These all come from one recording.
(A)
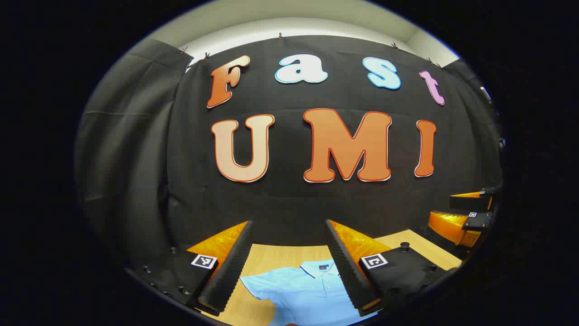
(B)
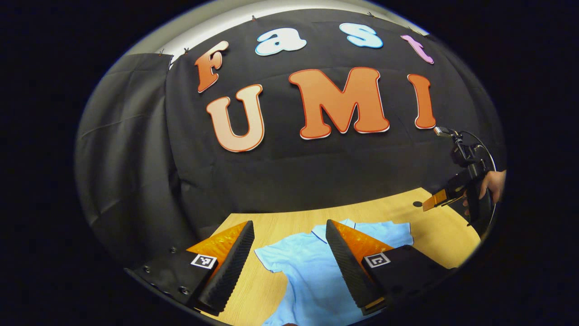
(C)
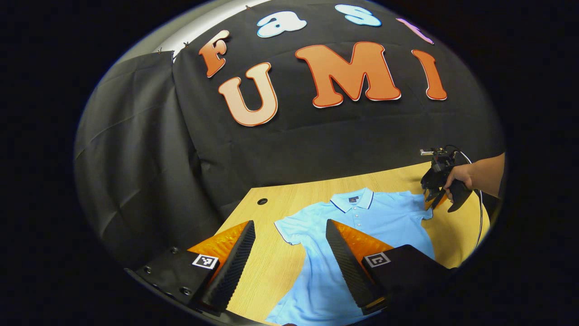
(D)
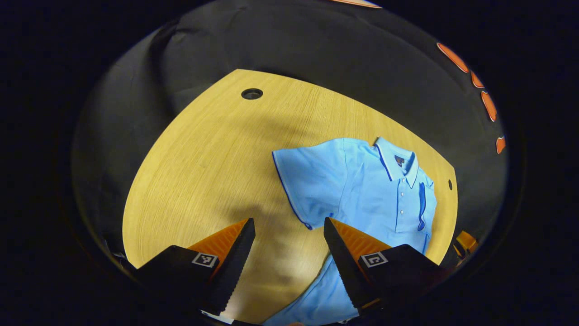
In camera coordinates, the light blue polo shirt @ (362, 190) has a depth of 10 in.
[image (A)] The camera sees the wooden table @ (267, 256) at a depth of 21 in.
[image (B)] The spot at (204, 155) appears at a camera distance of 27 in.
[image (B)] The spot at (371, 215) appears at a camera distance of 21 in.
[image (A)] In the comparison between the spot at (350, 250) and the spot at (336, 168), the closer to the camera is the spot at (350, 250).
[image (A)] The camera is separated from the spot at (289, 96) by 22 in.
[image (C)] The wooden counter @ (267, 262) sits 14 in from the camera.
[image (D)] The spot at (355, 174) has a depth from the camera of 10 in.
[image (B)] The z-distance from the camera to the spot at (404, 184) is 22 in.
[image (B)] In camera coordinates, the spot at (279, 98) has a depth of 21 in.
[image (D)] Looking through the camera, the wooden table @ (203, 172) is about 9 in away.
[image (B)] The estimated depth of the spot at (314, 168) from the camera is 24 in.
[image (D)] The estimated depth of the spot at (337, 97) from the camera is 15 in.
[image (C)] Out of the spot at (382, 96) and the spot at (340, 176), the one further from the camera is the spot at (340, 176).
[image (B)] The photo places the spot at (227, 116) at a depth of 23 in.
